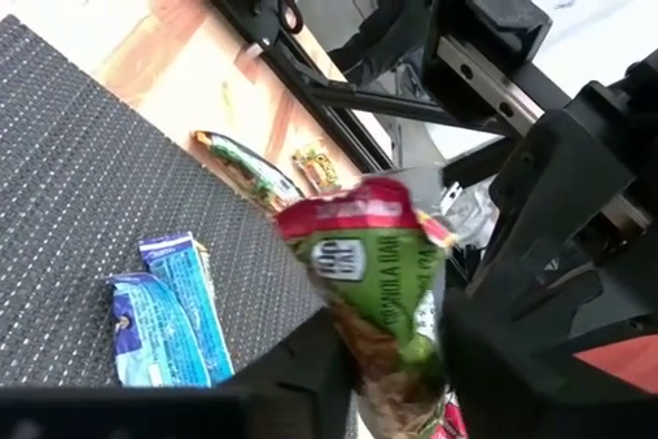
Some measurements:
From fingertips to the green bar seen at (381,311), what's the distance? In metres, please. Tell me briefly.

The separation between the fingertips and the green bar seen at (381,311) measures 0.038 m.

